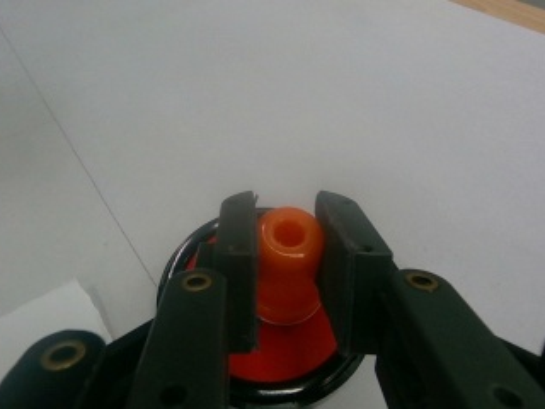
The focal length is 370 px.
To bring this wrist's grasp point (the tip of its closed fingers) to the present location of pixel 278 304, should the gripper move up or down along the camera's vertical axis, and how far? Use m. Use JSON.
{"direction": "down", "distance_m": 0.019}

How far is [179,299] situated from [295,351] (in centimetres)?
5.4

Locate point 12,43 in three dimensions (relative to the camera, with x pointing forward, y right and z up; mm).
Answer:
(244, -179, 111)

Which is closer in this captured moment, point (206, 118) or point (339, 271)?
point (339, 271)

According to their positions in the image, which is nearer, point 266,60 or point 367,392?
point 367,392

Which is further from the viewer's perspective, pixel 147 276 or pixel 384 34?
pixel 384 34

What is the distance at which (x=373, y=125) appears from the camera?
0.636 ft

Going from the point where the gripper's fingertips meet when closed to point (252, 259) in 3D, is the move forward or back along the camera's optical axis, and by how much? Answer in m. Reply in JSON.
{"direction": "back", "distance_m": 0.037}

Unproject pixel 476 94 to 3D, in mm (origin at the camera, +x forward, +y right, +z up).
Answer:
(213, 114, 62)

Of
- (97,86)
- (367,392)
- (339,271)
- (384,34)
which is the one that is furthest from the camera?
(384,34)

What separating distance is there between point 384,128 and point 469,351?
154mm

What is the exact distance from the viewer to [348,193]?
16.3 cm

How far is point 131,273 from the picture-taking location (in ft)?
0.443

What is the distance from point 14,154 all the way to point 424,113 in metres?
0.211

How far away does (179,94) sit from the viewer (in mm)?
209

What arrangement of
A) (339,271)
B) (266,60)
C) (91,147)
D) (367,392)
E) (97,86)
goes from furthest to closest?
1. (266,60)
2. (97,86)
3. (91,147)
4. (367,392)
5. (339,271)

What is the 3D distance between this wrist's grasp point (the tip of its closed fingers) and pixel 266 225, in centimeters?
1.9

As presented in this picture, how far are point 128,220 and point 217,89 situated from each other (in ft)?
0.329

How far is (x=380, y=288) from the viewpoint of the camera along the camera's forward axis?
0.075 metres

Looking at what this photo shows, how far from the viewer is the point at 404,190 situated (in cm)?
16.5

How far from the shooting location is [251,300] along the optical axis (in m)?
0.075

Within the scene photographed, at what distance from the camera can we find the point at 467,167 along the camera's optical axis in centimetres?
17.5

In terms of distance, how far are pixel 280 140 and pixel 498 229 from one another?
101 mm

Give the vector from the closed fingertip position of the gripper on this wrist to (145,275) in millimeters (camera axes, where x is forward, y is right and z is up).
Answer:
(22, -50, -20)

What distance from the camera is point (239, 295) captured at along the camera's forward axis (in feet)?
0.248

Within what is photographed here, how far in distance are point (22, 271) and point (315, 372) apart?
11.2 centimetres

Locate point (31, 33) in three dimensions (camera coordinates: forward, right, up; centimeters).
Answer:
(25.4, -17.2, 12.3)
